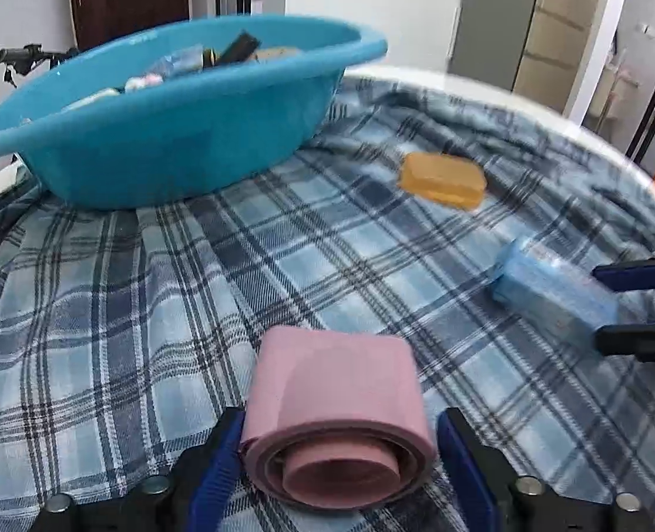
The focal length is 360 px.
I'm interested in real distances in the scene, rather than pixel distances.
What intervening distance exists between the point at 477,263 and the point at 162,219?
0.196 metres

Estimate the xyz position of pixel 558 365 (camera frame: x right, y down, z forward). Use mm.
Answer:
(120, 48, 154)

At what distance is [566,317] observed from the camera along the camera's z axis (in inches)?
6.18

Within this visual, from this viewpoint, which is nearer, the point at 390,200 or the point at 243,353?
the point at 243,353

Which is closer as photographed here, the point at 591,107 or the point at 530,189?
the point at 530,189

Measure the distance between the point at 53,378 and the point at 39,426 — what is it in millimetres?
25

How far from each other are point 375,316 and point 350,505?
92 mm

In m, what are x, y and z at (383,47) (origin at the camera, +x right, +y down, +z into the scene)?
(0.037, -0.157, 0.220)

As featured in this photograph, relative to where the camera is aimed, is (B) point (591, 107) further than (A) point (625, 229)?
Yes

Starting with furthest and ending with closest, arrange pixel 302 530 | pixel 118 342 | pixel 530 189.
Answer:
pixel 530 189, pixel 118 342, pixel 302 530

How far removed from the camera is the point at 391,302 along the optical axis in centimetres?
17.8

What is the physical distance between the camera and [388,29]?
57.59 inches

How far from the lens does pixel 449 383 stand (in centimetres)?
14.7

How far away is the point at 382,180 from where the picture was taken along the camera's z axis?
245mm

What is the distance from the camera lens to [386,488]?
95 mm

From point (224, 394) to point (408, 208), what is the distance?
158mm

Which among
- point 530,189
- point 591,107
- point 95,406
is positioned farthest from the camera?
point 591,107

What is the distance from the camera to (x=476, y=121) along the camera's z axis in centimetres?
28.8

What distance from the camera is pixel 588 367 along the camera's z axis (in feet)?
0.503

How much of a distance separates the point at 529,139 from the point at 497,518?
0.372 m

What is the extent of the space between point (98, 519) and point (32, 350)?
129 mm

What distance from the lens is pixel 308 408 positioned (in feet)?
0.312

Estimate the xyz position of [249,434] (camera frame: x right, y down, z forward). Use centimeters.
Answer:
(-2.2, 4.6, 9.1)
